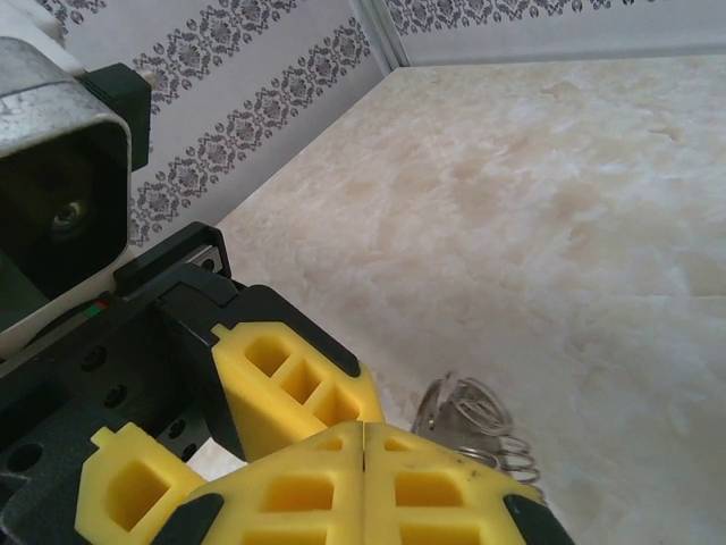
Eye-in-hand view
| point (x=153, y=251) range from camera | 13.6 centimeters |
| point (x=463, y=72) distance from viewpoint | 64.7 centimeters |
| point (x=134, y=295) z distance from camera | 12.7 centimeters |
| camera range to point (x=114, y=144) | 8.4 centimeters |
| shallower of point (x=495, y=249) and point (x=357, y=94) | Point (x=495, y=249) |
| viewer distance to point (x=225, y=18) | 66.1 centimeters |
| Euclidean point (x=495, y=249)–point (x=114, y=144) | 33.7 centimeters |
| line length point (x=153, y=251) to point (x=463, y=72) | 62.4 centimeters |
